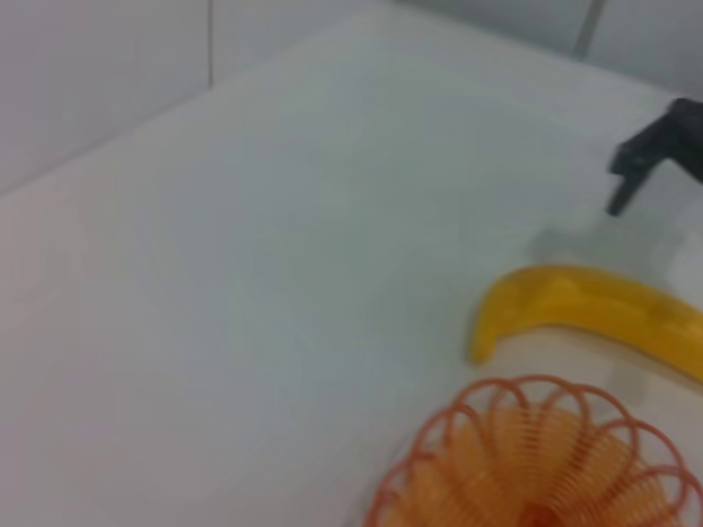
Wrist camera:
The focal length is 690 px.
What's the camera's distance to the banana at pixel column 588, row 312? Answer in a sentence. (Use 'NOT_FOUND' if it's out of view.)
From where the picture was taken, the banana at pixel column 588, row 312 is about 18.1 inches away.
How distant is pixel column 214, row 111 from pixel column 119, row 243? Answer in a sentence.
The direct distance between pixel column 119, row 243 and pixel column 214, row 111 works out to 8.6 inches.
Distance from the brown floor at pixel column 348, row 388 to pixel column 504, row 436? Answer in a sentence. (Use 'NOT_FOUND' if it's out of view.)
NOT_FOUND
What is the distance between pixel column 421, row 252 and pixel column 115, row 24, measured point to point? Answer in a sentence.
The segment joining pixel column 421, row 252 and pixel column 115, row 24 has a length of 11.8 inches.
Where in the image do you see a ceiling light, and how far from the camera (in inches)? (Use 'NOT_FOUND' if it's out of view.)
NOT_FOUND
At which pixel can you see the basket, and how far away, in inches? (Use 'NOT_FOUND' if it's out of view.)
column 543, row 470, 14.2 inches
